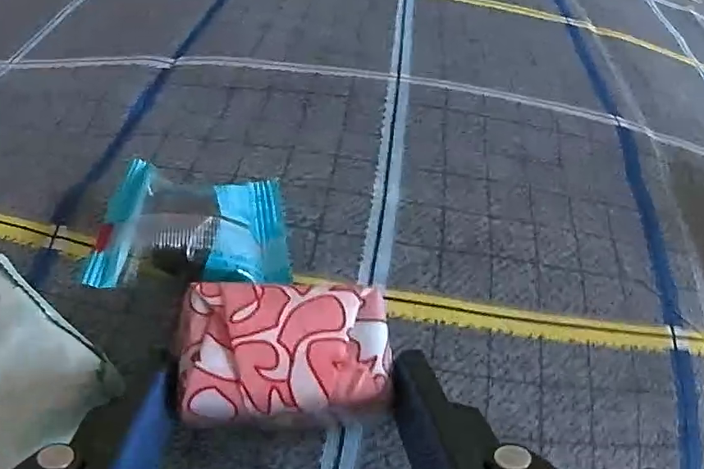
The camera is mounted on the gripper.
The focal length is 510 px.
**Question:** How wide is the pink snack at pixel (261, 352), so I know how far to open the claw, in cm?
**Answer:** Close to 3.1 cm.

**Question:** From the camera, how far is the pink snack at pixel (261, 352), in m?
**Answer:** Close to 0.105 m.

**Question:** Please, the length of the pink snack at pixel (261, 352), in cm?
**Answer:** Roughly 4.6 cm.

